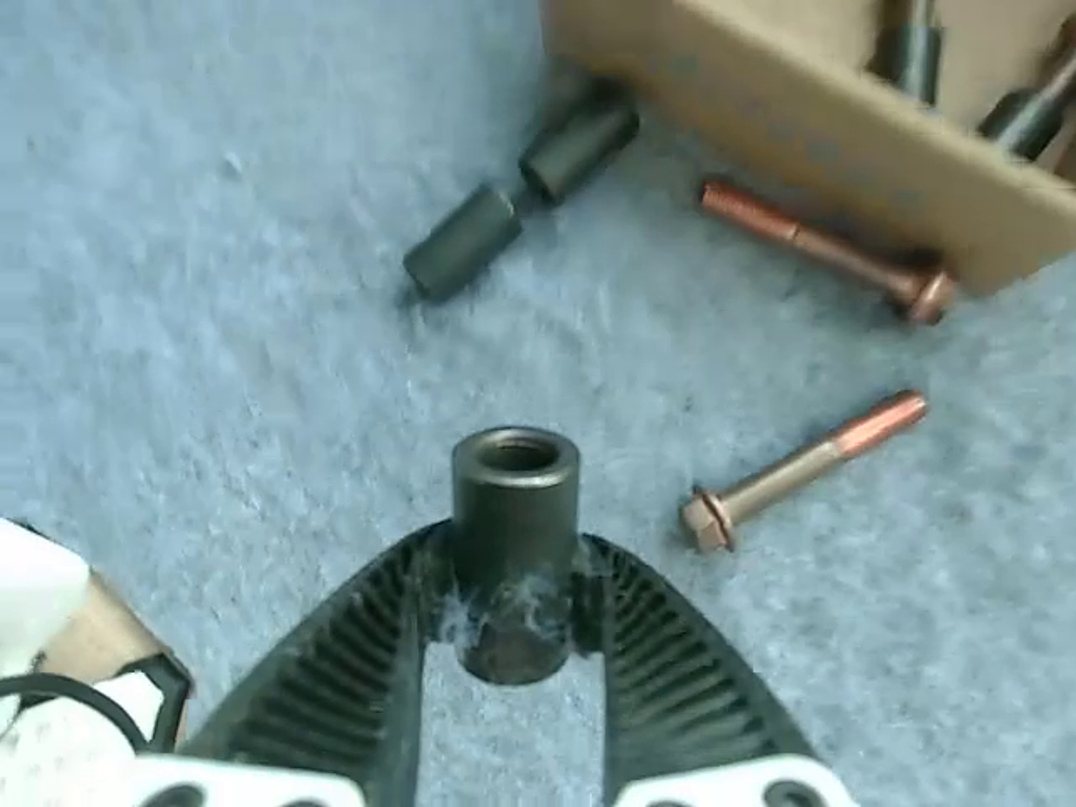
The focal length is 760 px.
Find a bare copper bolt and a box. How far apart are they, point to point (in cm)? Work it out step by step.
Bare copper bolt: at (712, 513), depth ≈ 20.3 cm
Box: at (760, 74), depth ≈ 18.5 cm
Offset in the image plane ≈ 11.0 cm
Depth offset = 20.3 − 18.5 = 1.8 cm
Distance = √(offset in the image plane² + depth offset²) = √(11.0² + 1.8²) = 11.1 cm
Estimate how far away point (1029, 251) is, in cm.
18.9
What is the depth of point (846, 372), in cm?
21.9
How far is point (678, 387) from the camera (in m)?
0.222
